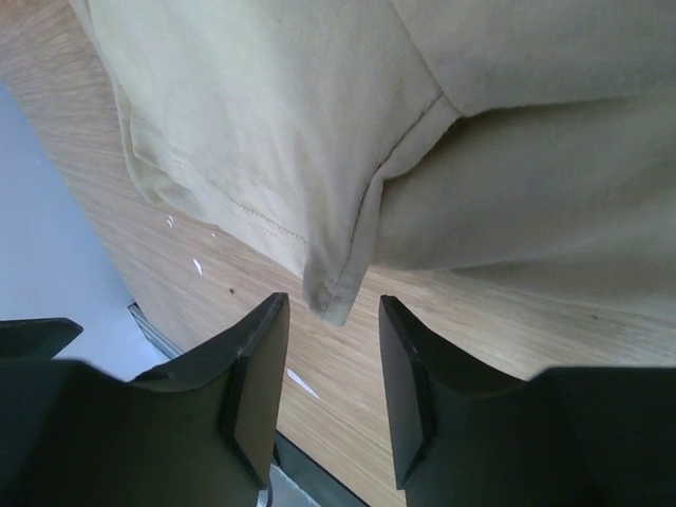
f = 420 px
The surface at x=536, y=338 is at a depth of 0.135 m.
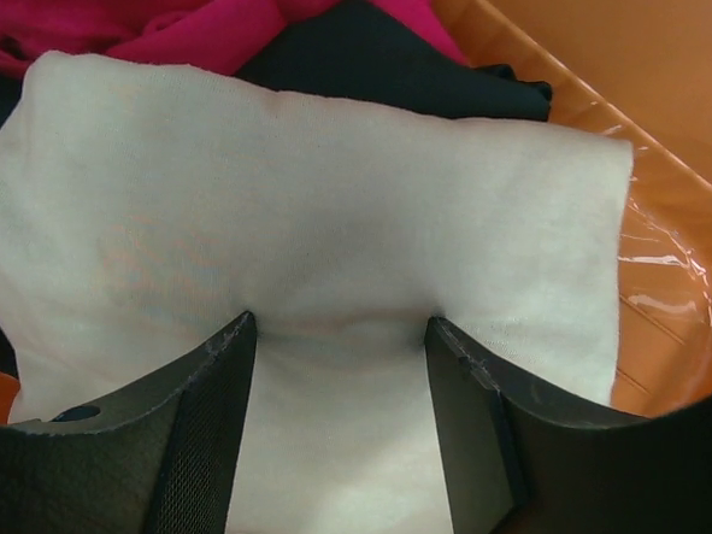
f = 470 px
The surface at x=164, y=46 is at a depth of 0.151 m.
